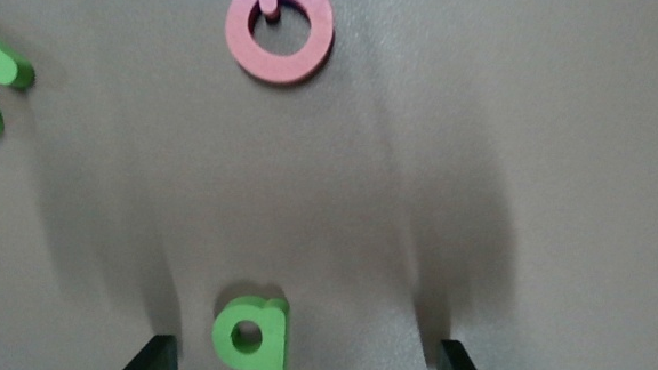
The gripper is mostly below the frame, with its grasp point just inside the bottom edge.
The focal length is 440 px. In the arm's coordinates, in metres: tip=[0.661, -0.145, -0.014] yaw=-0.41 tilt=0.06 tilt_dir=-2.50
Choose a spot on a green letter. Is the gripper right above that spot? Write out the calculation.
Green letter: at (254, 336)
Spot straight below the gripper: (308, 360)
Gap right in the picture ≈ -0.018 m
Gap up in the picture ≈ 0.014 m
Picture right, in the arm's axes = (cos(yaw), sin(yaw)) = (cos(-0.41), sin(-0.41)) = (0.917, -0.399)
Picture up, in the arm's axes = (-sin(yaw), cos(yaw)) = (0.399, 0.917)
Move = gap right * picture right + gap up * picture up = -0.018 * (0.917, -0.399) + 0.014 * (0.399, 0.917) = (-0.011, 0.020) m
New position = tip + move = (0.661, -0.145) + (-0.011, 0.020) = (0.650, -0.125) m
Length of the move = sqrt((-0.011)^2 + 0.020^2) = 0.023 m
Lined up (within 0.02 m)? 0.023 >= 0.02, so no
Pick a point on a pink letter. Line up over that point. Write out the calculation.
Pink letter: at (279, 24)
Spot straight below the gripper: (308, 360)
Gap right in the picture ≈ -0.004 m
Gap up in the picture ≈ 0.118 m
Picture right, in the arm's axes = (cos(yaw), sin(yaw)) = (cos(-0.41), sin(-0.41)) = (0.917, -0.399)
Picture up, in the arm's axes = (-sin(yaw), cos(yaw)) = (0.399, 0.917)
Move = gap right * picture right + gap up * picture up = -0.004 * (0.917, -0.399) + 0.118 * (0.399, 0.917) = (0.043, 0.110) m
New position = tip + move = (0.661, -0.145) + (0.043, 0.110) = (0.704, -0.035) m
Length of the move = sqrt(0.043^2 + 0.110^2) = 0.118 m
Already lined up (within 0.02 m)? 0.118 >= 0.02, so no
